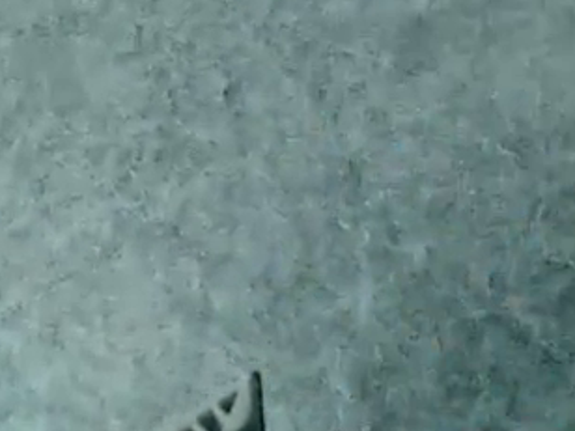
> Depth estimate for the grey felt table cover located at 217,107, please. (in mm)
281 mm
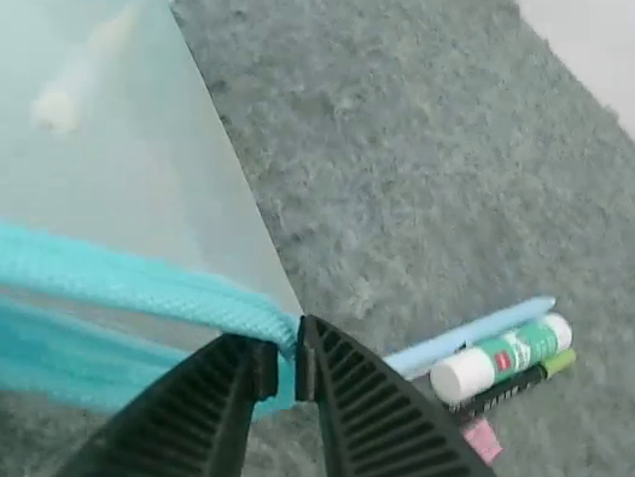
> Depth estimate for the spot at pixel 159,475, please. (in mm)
82 mm
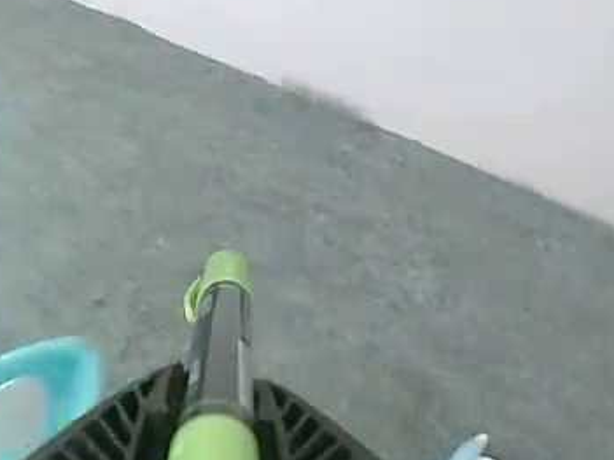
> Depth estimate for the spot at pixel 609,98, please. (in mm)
497 mm
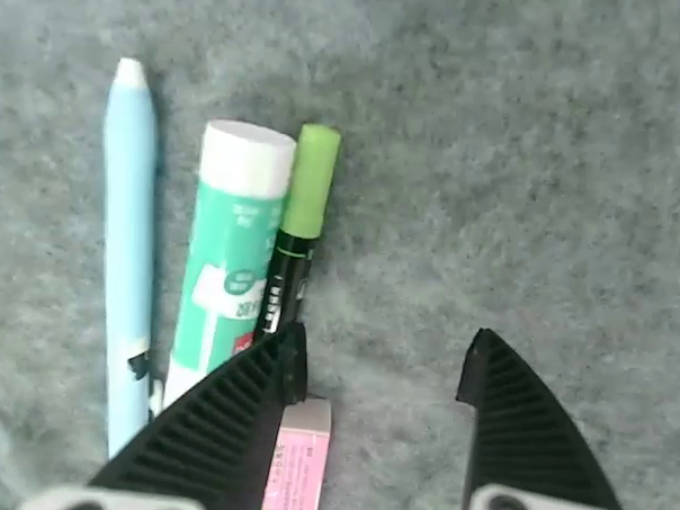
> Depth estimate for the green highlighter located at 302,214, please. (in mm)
119 mm
